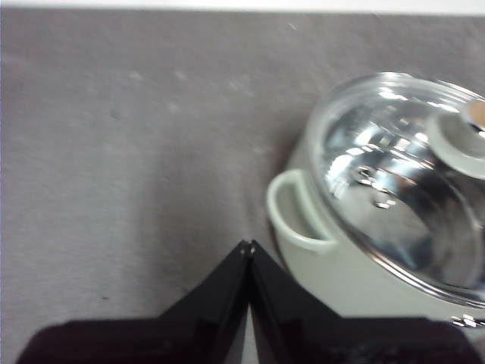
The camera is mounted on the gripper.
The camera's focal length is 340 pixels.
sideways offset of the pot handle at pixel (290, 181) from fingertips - Right: 3.6 centimetres
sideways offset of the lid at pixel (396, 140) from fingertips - Right: 16.7 centimetres
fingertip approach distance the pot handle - 15.9 centimetres
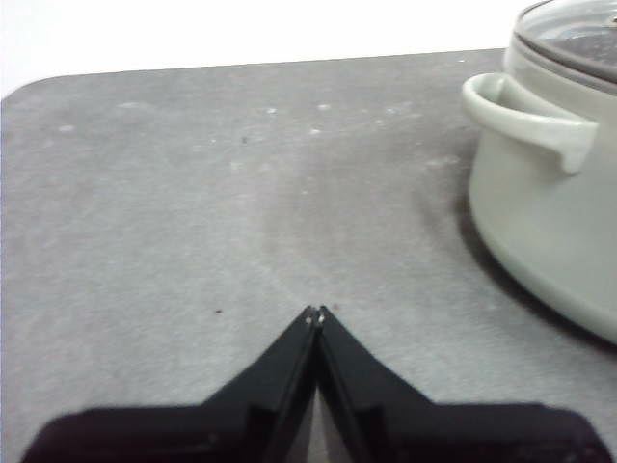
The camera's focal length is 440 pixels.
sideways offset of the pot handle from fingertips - Right: 8.5 centimetres
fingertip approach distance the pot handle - 8.6 centimetres
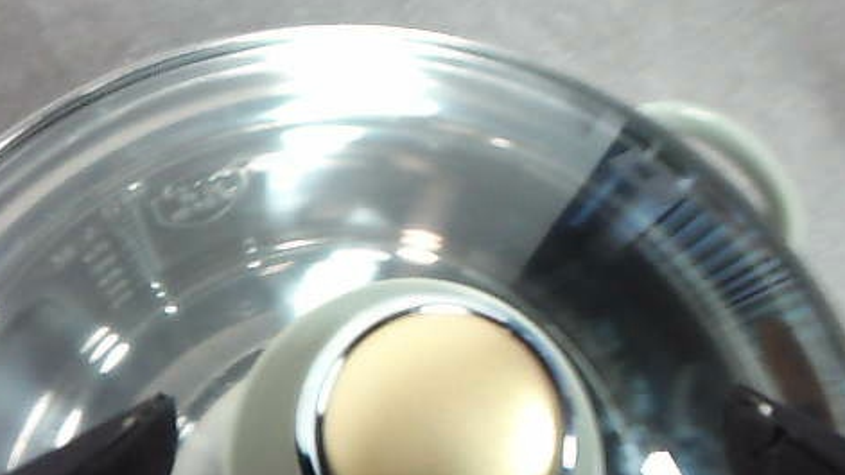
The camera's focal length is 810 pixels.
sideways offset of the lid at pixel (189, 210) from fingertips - Left: 7.2 centimetres
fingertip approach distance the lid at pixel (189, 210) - 9.8 centimetres
